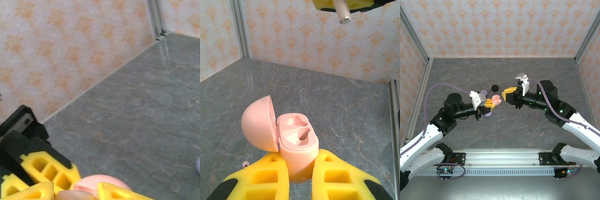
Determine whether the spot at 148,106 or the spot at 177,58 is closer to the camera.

The spot at 148,106.

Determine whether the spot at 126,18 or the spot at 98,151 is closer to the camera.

The spot at 98,151.

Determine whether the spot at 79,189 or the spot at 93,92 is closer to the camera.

The spot at 79,189.

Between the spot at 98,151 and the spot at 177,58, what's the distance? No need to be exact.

Roughly 14 inches.

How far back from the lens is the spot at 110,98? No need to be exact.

Roughly 27 inches.

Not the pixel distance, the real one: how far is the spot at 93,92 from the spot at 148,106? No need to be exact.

Roughly 8 inches.

